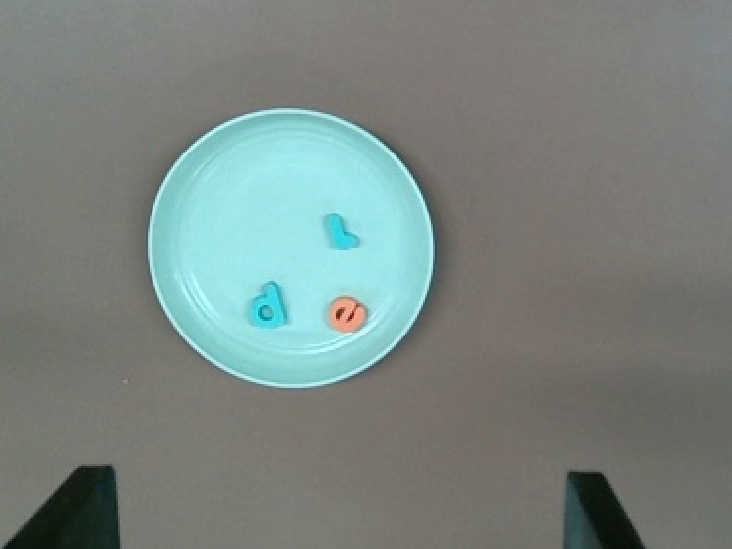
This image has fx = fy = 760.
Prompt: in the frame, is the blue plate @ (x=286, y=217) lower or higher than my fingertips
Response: Higher.

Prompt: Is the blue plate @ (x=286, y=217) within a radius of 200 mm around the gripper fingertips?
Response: No.

